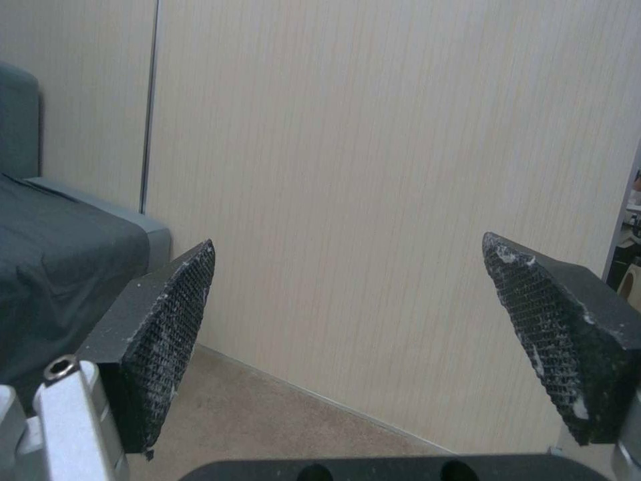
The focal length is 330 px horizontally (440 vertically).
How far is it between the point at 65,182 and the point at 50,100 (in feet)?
0.66

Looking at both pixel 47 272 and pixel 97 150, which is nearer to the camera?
pixel 47 272

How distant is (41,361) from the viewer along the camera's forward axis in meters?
0.67

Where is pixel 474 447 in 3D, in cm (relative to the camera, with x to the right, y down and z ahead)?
(43.5, 43.6, 92.6)

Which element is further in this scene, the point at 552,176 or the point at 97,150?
the point at 97,150

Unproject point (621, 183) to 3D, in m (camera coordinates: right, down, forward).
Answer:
(0.679, -0.103, 0.732)

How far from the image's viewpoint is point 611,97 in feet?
2.34

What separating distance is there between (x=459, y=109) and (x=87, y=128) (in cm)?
112.1

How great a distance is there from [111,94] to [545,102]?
1.20 meters

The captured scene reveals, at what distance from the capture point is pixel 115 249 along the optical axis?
827 millimetres

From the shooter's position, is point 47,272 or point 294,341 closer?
point 47,272

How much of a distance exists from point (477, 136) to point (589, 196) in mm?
272

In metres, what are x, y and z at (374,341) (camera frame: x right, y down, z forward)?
(0.152, 0.210, 0.935)

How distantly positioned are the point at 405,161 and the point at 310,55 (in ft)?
1.04

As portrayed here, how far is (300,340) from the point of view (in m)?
0.99

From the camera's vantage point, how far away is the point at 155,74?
95.9 centimetres

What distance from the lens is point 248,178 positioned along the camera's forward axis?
3.091ft

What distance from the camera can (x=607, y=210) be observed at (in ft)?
2.44

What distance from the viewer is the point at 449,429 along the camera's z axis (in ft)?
3.05

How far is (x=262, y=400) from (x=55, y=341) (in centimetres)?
50.4

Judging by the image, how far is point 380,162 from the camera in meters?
0.84
